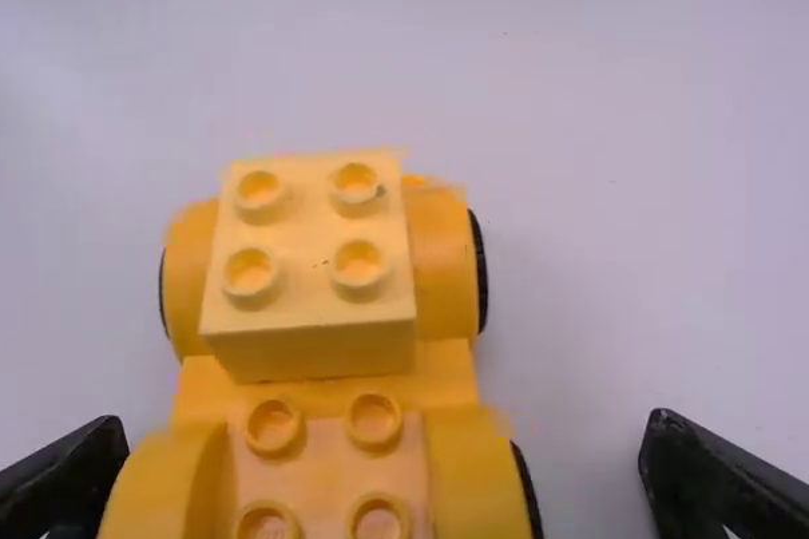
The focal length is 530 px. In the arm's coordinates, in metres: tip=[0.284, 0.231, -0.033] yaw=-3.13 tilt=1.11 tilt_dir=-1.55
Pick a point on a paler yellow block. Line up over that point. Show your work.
Paler yellow block: at (306, 260)
Spot straight below the gripper: (386, 443)
Offset right in the picture ≈ -0.012 m
Offset up in the picture ≈ 0.018 m
Picture right, in the arm's axes = (cos(yaw), sin(yaw)) = (cos(-3.13), sin(-3.13)) = (-1.000, -0.012)
Picture up, in the arm's axes = (-sin(yaw), cos(yaw)) = (0.012, -1.000)
Move = offset right · picture right + offset up · picture up = -0.012 · (-1.000, -0.012) + 0.018 · (0.012, -1.000) = (0.012, -0.018) m
Goal = tip + move = (0.284, 0.231) + (0.012, -0.018) = (0.296, 0.213) m
Distance to move = √(0.012² + (-0.018)²) = 0.022 m
Lined up already (within 0.02 m)? 0.022 ≥ 0.02, so no
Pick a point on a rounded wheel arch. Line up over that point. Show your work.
Rounded wheel arch: at (159, 499)
Spot straight below the gripper: (386, 443)
Offset right in the picture ≈ -0.030 m
Offset up in the picture ≈ -0.015 m
Picture right, in the arm's axes = (cos(yaw), sin(yaw)) = (cos(-3.13), sin(-3.13)) = (-1.000, -0.012)
Picture up, in the arm's axes = (-sin(yaw), cos(yaw)) = (0.012, -1.000)
Move = offset right · picture right + offset up · picture up = -0.030 · (-1.000, -0.012) + (-0.015) · (0.012, -1.000) = (0.030, 0.015) m
Goal = tip + move = (0.284, 0.231) + (0.030, 0.015) = (0.314, 0.246) m
Distance to move = √(0.030² + 0.015²) = 0.034 m
Lined up already (within 0.02 m)? 0.034 ≥ 0.02, so no
